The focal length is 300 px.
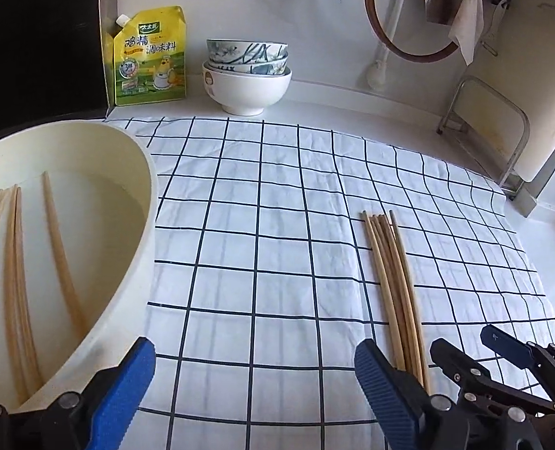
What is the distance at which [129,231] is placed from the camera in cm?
20.6

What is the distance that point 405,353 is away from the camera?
0.632ft

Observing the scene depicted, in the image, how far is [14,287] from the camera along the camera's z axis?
148 millimetres

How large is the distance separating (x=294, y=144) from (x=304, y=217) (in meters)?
0.132

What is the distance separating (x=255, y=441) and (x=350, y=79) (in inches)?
22.34

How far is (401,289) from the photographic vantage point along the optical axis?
9.00 inches

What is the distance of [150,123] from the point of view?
0.364 metres

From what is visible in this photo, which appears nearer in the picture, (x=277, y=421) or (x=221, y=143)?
(x=277, y=421)

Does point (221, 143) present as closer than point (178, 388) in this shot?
No

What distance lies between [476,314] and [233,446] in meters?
0.250

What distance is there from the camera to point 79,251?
18.4 cm

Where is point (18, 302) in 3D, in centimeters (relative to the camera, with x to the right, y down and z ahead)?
(-18.1, 4.8, 14.1)

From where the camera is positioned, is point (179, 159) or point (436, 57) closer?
point (179, 159)

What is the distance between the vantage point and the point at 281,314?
205 mm

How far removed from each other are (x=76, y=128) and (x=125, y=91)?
0.254 meters

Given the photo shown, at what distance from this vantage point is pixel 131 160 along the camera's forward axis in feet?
0.677

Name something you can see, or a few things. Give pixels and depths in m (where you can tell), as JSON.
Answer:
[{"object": "wide white basin", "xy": [145, 229], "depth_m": 0.137}, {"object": "yellow pouch", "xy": [148, 58], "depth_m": 0.404}, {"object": "black-checked white cloth", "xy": [256, 229], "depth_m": 0.261}, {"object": "metal rack", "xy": [524, 133]}]

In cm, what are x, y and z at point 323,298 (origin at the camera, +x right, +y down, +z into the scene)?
(3.6, 5.6, 22.0)
